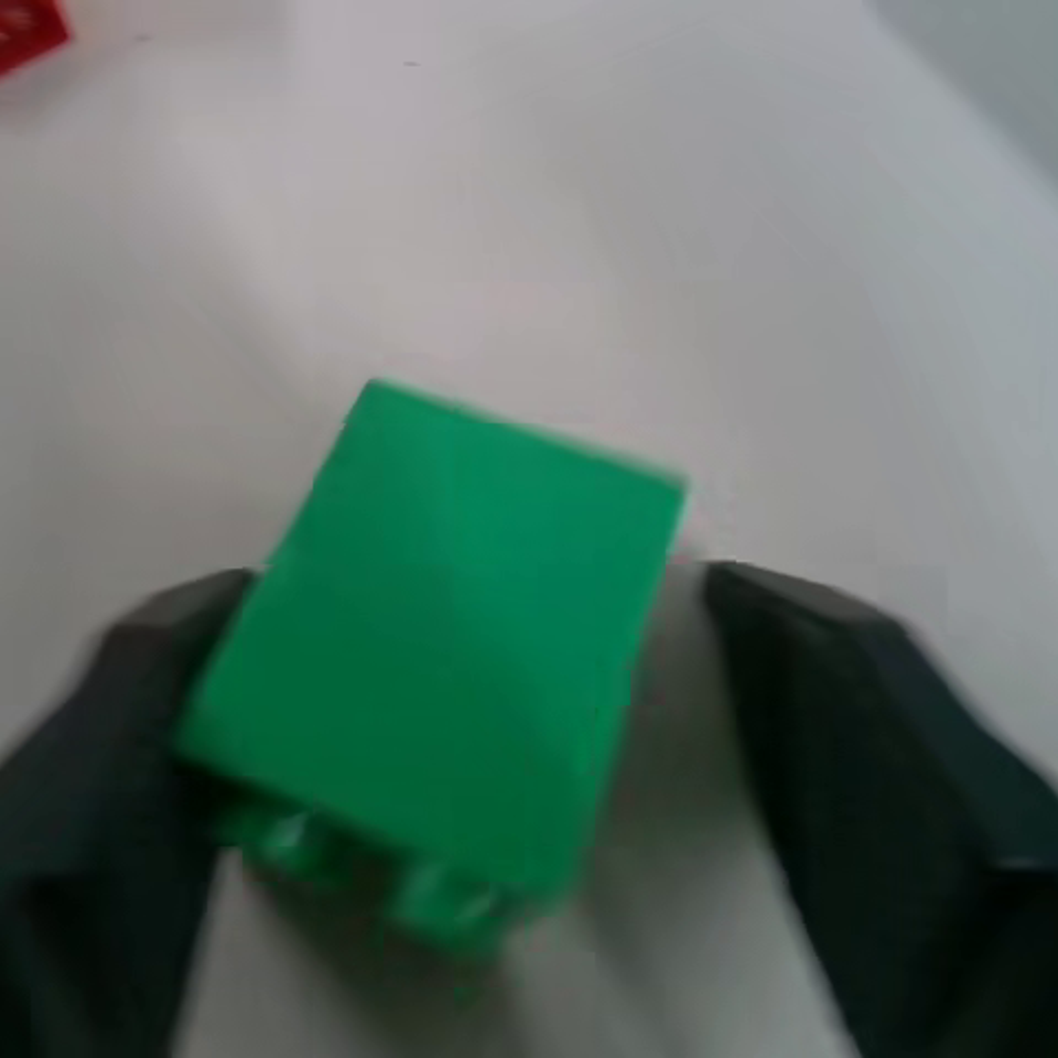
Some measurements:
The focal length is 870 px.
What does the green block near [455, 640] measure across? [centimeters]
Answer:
3.5 centimeters
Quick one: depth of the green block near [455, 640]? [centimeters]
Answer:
7.7 centimeters
